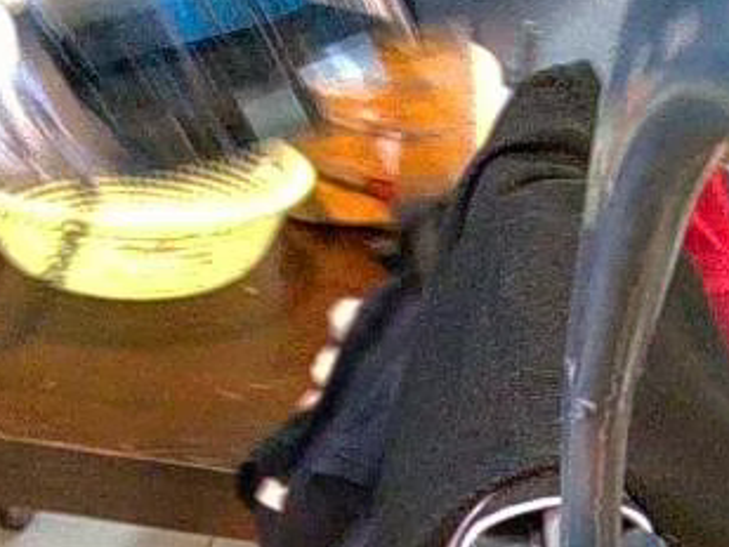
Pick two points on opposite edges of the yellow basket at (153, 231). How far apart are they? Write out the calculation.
Physical size ≈ 23.8 cm
Edges: (0, 252), (290, 213)
Size in the image = sqrt((290 - 0)^2 + (252 - 213)^2) = 293 px
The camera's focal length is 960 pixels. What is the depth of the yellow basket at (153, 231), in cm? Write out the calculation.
Distance from the camera = focal length * physical size / size in the image = 960 * 23.8 / 293 = 78.0 cm
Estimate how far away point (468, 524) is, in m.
0.124
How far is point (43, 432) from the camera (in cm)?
63.5
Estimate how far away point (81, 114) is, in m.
0.235
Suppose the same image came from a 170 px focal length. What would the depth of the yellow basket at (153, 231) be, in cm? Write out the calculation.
Distance from the camera = focal length * physical size / size in the image = 170 * 23.8 / 293 = 13.8 cm
